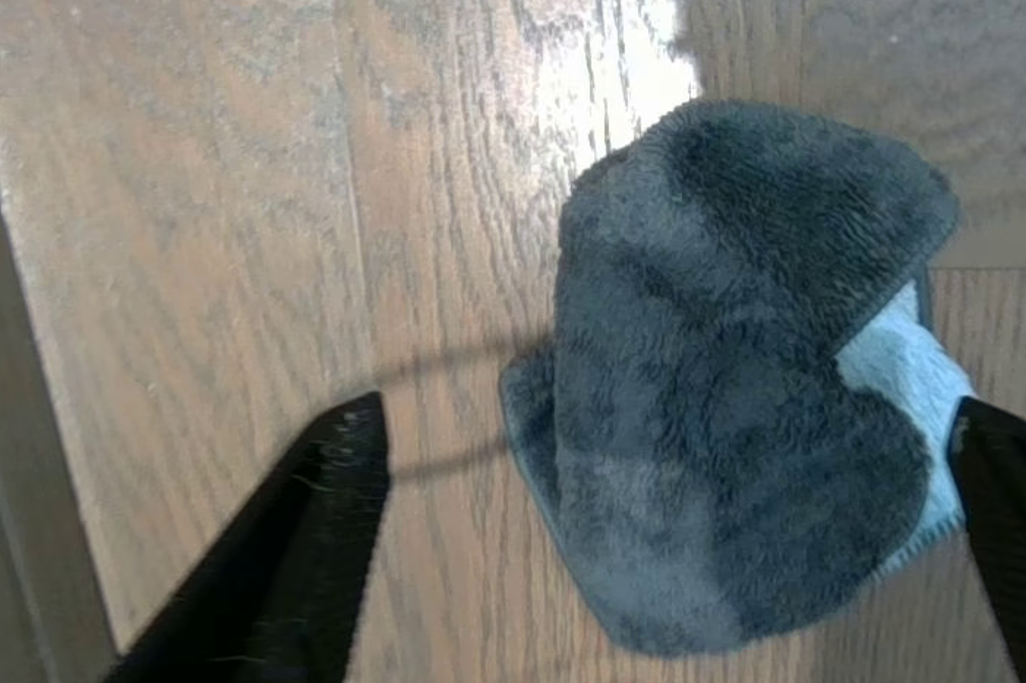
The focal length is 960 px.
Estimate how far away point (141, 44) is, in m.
0.27
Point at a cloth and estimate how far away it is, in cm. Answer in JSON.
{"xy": [723, 373], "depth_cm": 24.3}
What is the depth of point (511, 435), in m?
0.29
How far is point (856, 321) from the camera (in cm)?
24.3
